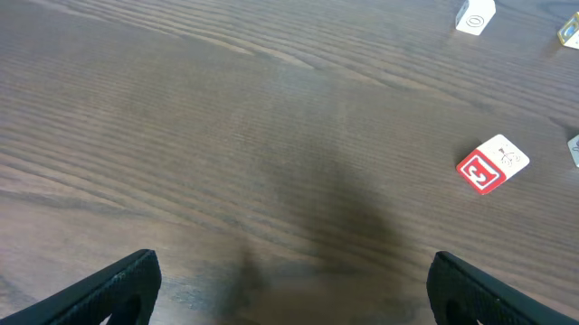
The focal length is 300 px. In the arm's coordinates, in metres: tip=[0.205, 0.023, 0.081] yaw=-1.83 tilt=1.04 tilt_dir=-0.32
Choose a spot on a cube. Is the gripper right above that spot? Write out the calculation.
Cube: at (498, 161)
Where the gripper would land: (271, 306)
Error right in the picture ≈ 0.158 m
Error up in the picture ≈ 0.095 m
Picture right, in the arm's axes = (cos(yaw), sin(yaw)) = (cos(-1.83), sin(-1.83)) = (-0.256, -0.967)
Picture up, in the arm's axes = (-sin(yaw), cos(yaw)) = (0.967, -0.256)
Move = error right * picture right + error up * picture up = 0.158 * (-0.256, -0.967) + 0.095 * (0.967, -0.256) = (0.051, -0.177) m
New position = tip + move = (0.205, 0.023) + (0.051, -0.177) = (0.256, -0.154) m
Length of the move = sqrt(0.051^2 + (-0.177)^2) = 0.184 m
Lined up (within 0.02 m)? 0.184 >= 0.02, so no
